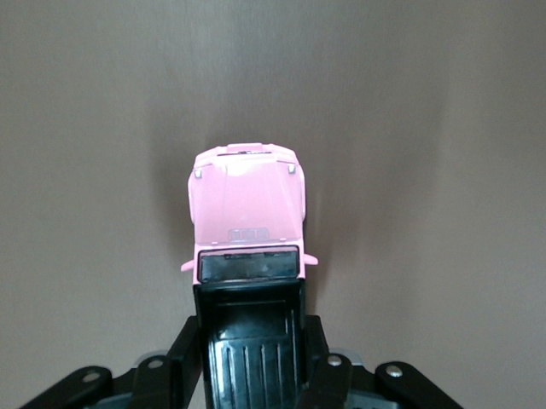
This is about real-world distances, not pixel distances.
measured distance point column 118, row 18 to point column 342, row 231:
14.8 centimetres
point column 458, row 372 depth from viewpoint:
19.2 centimetres
point column 345, row 151 camera range:
16.5 centimetres
Euclidean distance point column 458, row 372 to point column 345, row 151:
14.7 centimetres
depth at point column 118, row 18:
15.0 centimetres
